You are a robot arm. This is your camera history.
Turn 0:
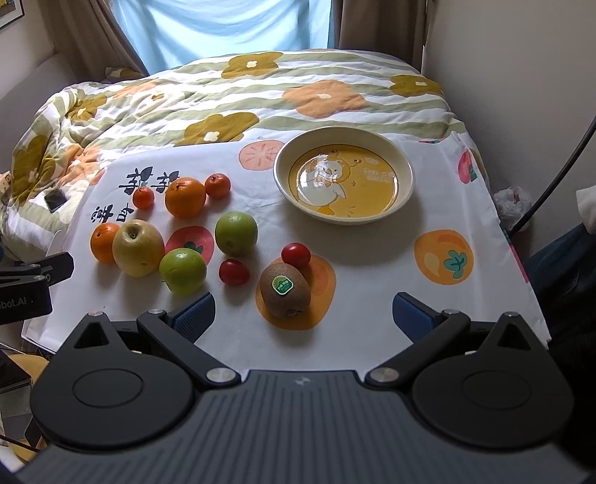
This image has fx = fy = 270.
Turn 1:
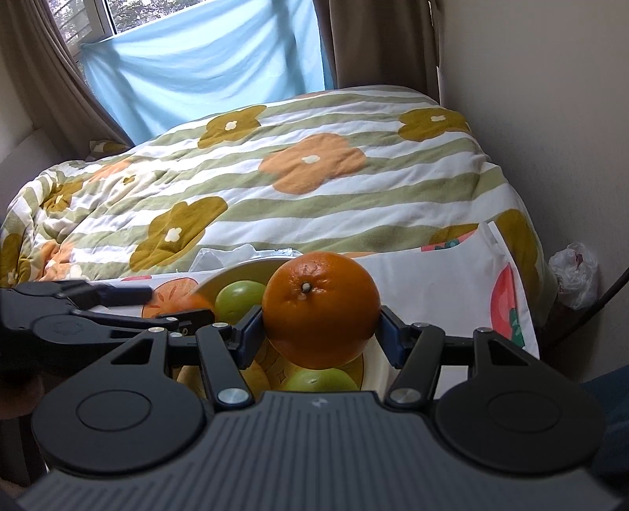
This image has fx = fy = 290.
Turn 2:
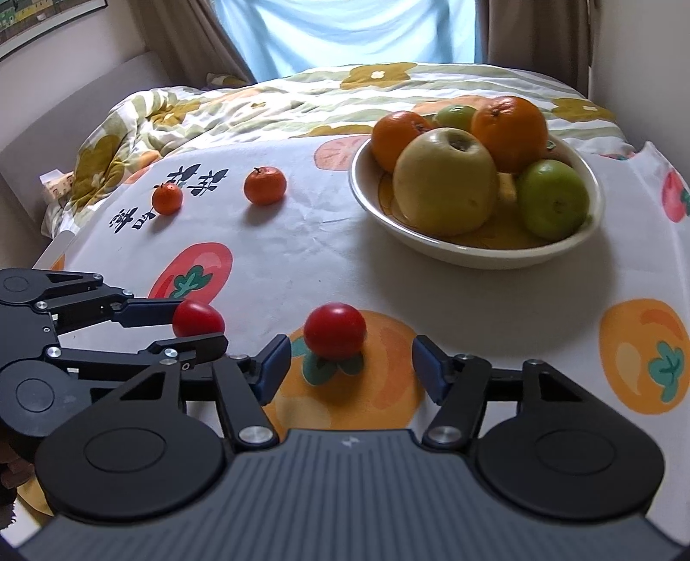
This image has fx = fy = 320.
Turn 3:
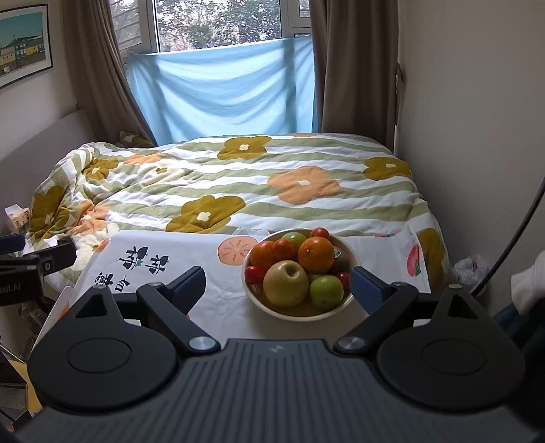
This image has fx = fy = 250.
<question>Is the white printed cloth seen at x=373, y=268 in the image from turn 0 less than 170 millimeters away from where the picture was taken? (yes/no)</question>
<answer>No.</answer>
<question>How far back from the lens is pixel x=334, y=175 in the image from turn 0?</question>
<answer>Close to 413 millimeters.</answer>
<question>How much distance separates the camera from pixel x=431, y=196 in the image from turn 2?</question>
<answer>187 millimeters or so.</answer>
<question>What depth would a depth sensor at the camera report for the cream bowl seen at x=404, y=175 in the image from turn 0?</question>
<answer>The cream bowl seen at x=404, y=175 in the image from turn 0 sits about 384 millimeters away.</answer>
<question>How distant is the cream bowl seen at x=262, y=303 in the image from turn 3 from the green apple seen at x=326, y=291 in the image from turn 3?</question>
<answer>Best guess: 99 millimeters.</answer>
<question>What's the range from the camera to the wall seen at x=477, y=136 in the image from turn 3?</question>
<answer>It's roughly 680 millimeters from the lens.</answer>
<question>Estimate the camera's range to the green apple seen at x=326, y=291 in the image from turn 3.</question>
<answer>Approximately 357 millimeters.</answer>
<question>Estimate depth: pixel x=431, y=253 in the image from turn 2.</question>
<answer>About 187 millimeters.</answer>
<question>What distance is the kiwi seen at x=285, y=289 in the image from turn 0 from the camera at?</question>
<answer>Somewhere near 275 millimeters.</answer>
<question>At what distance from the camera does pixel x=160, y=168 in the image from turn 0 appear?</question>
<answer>I'd say 453 millimeters.</answer>
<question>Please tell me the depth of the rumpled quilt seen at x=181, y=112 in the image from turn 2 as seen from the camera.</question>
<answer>Maybe 1114 millimeters.</answer>
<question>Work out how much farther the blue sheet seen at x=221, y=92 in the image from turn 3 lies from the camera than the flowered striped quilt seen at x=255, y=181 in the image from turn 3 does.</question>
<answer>My estimate is 502 millimeters.</answer>
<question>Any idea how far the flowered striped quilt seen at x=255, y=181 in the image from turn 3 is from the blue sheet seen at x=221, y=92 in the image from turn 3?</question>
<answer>About 884 millimeters, straight-line.</answer>
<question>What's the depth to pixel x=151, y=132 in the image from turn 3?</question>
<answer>I'd say 1706 millimeters.</answer>
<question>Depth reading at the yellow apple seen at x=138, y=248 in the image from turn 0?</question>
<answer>The yellow apple seen at x=138, y=248 in the image from turn 0 sits about 294 millimeters away.</answer>
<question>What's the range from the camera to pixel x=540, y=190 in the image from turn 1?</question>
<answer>I'd estimate 660 millimeters.</answer>
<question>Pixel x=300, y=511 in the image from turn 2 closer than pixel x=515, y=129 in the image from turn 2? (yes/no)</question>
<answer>Yes.</answer>
